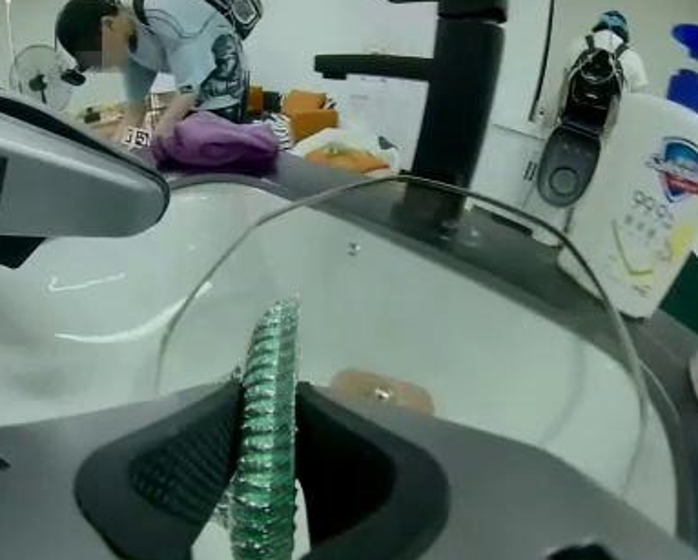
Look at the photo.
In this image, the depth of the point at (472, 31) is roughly 0.5 ft.
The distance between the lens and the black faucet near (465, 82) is 0.5 ft.
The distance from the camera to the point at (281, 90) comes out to 9.2 ft.
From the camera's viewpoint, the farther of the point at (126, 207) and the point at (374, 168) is the point at (374, 168).
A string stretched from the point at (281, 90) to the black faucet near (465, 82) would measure 11.5 ft.
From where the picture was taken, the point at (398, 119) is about 7.9 ft away.
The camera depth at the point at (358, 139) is 7.1 ft.
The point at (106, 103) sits 7.4 ft from the camera.
